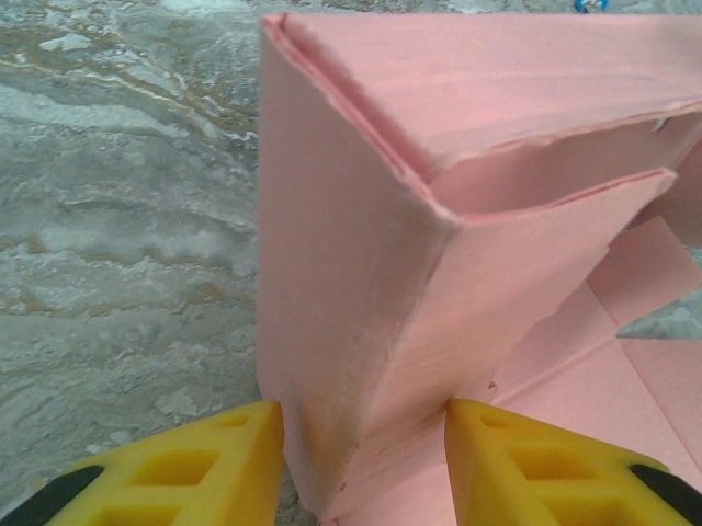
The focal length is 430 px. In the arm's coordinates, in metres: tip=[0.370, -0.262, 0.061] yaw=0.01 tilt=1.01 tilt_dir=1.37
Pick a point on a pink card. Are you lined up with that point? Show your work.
Pink card: pixel (480, 181)
Going straight down, the gripper lands at: (362, 425)
Gap right in the picture: about -0.005 m, ignoring height (the point only appears right of the landing spot because of the viewpoint)
Gap up in the picture: about 0.017 m
Picture right, in the arm's axes = (cos(yaw), sin(yaw)) = (cos(0.01), sin(0.01)) = (1.000, 0.010)
Picture up, in the arm's axes = (-sin(yaw), cos(yaw)) = (-0.010, 1.000)
Move = gap right * picture right + gap up * picture up = -0.005 * (1.000, 0.010) + 0.017 * (-0.010, 1.000) = (-0.005, 0.017) m
Target = tip + move = (0.370, -0.262) + (-0.005, 0.017) = (0.365, -0.245) m
Distance to move = sqrt((-0.005)^2 + 0.017^2) = 0.018 m
Lined up (within 0.02 m)? 0.018 < 0.02, so yes
